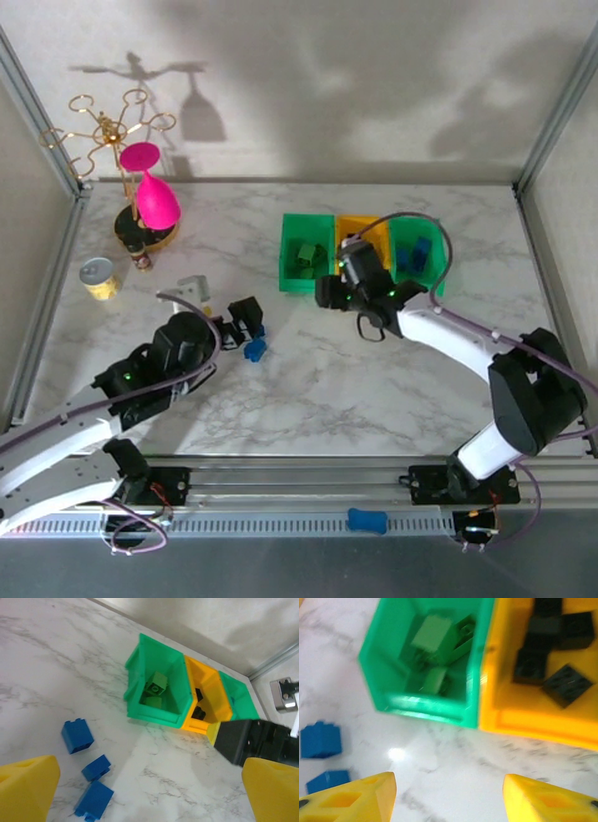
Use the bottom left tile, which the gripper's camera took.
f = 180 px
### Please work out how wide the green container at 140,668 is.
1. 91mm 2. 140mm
2. 140mm

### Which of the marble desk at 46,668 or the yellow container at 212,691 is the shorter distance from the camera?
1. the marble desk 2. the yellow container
1. the marble desk

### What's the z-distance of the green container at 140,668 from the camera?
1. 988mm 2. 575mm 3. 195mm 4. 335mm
4. 335mm

